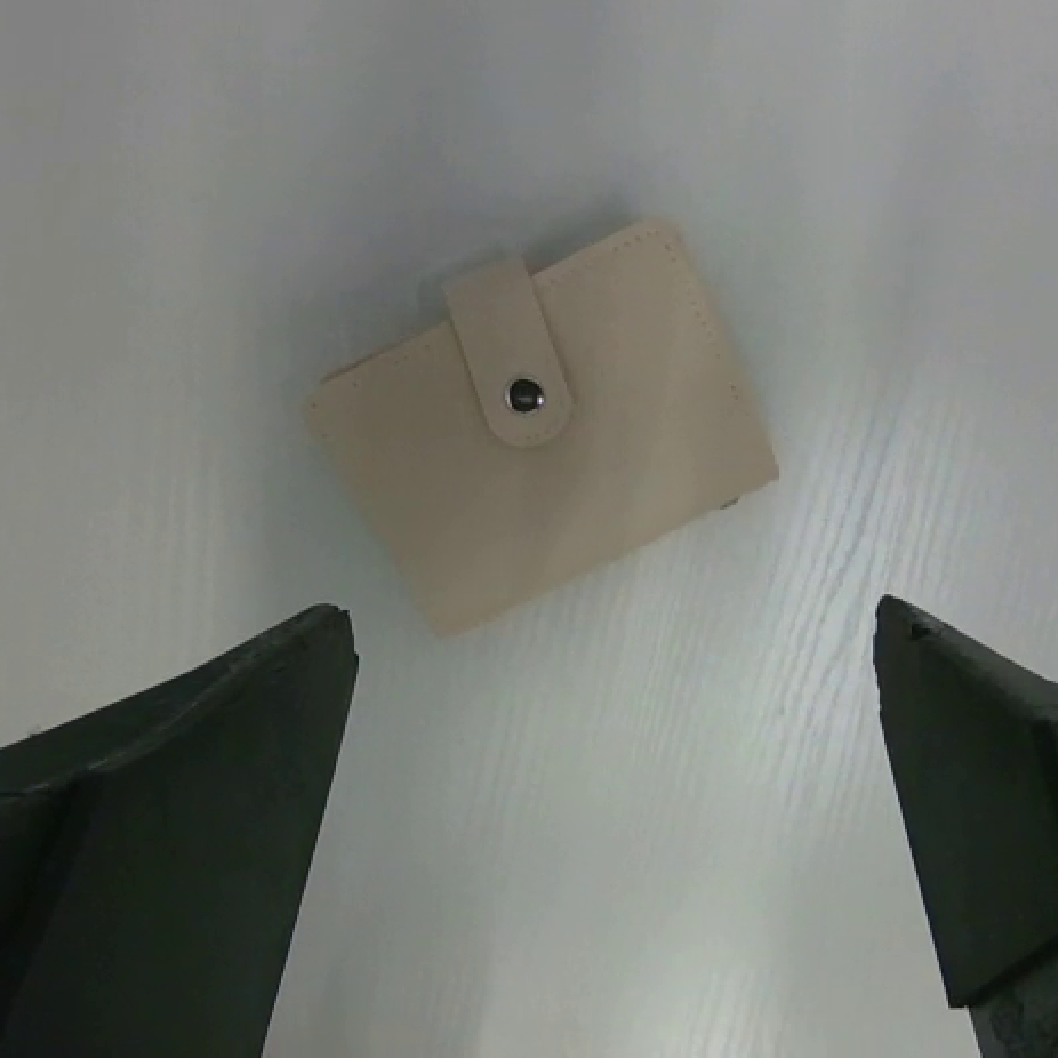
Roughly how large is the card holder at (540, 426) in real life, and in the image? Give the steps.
Actual size ≈ 10.5 cm
Edges: (357, 505), (720, 327)
Apparent size = √((720 - 357)² + (505 - 327)²) = 404 px
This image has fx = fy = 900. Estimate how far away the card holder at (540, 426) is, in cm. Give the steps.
Distance from the camera = focal length · actual size / apparent size = 900 · 10.5 / 404 = 23.4 cm
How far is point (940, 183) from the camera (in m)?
0.245
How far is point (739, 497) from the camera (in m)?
0.245
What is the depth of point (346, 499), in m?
0.243
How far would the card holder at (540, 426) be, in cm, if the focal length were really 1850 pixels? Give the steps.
Distance from the camera = focal length · actual size / apparent size = 1850 · 10.5 / 404 = 48.1 cm
